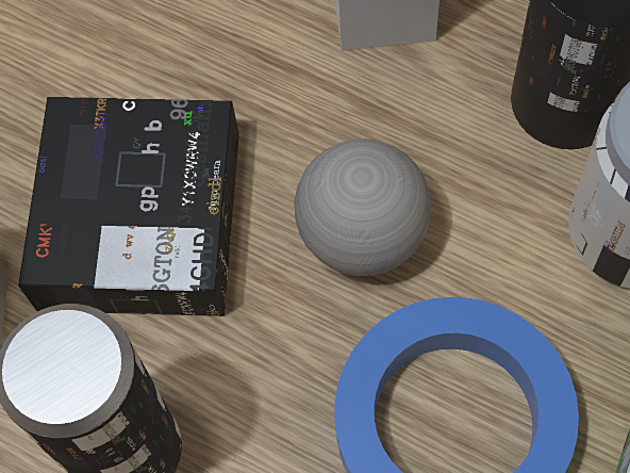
**I want to know how far the box located at (132, 206) is from the camera.**
Looks like 59.6 cm.

**What distance is the can located at (88, 403) from the camera at?**
45.5 cm or so.

**Would the spot at (88, 360) be more than 60 cm from the camera in this shot? Write 1 for yes and 0 for no.**
0

**Depth of the spot at (342, 133) from the viewer?**
It's 64.8 cm away.

**Estimate how far the can located at (88, 403) lies from the box located at (132, 206) in the physical scene.**
Estimated: 16.1 cm.

**Between the spot at (591, 205) and the spot at (119, 35), which is at greater depth?**
The spot at (119, 35) is more distant.

**Can you tell if the spot at (125, 223) is more than 30 cm away from the camera? Write 1 for yes and 0 for no.**
1

**depth from camera for the spot at (607, 246)**
The depth is 57.2 cm.

